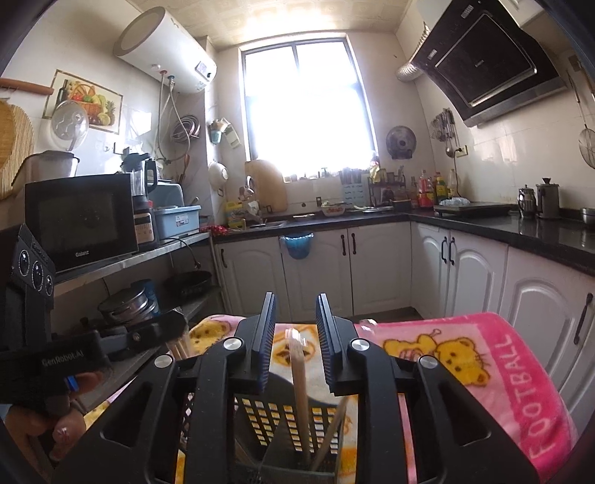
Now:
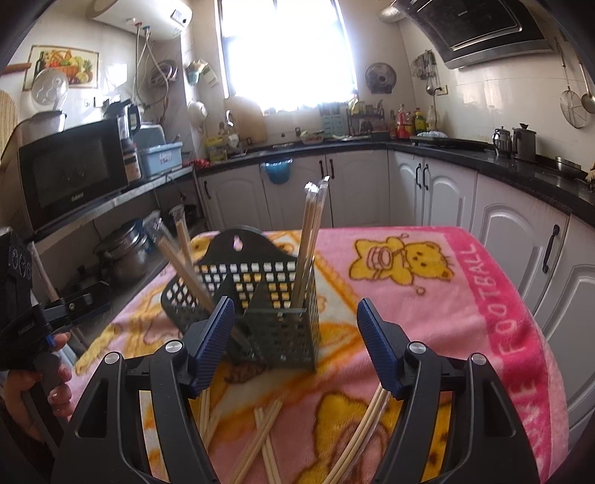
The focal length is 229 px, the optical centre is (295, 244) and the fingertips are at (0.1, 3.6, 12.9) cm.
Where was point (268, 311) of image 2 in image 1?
[292, 470]
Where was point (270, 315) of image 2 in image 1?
[293, 475]
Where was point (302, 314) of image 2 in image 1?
[329, 476]
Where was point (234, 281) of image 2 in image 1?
[247, 414]
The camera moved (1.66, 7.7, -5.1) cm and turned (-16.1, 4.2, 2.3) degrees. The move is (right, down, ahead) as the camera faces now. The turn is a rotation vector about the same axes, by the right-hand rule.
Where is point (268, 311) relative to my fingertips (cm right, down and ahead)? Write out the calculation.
Same point in image 1: (292, 470)
Lens distortion: too large to triangulate
Estimated depth ≈ 20.7 cm
Right of the camera ≈ -2.5 cm
Down from the camera ≈ 6.2 cm
From the fingertips = (right, down, depth) − fingertips = (-2.5, 6.2, 20.7) − (0.1, 3.6, 12.9) = (-2.6, 2.6, 7.8) cm
If I closed now, would that point be between the fingertips? no
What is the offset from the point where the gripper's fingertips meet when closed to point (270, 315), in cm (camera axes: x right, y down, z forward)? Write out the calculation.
Same point in image 1: (293, 475)
Lens distortion: too large to triangulate
Estimated depth ≈ 20.7 cm
Right of the camera ≈ -2.3 cm
Down from the camera ≈ 6.7 cm
From the fingertips = (right, down, depth) − fingertips = (-2.3, 6.7, 20.7) − (0.1, 3.6, 12.9) = (-2.4, 3.1, 7.8) cm
If I closed now, would that point be between the fingertips? no
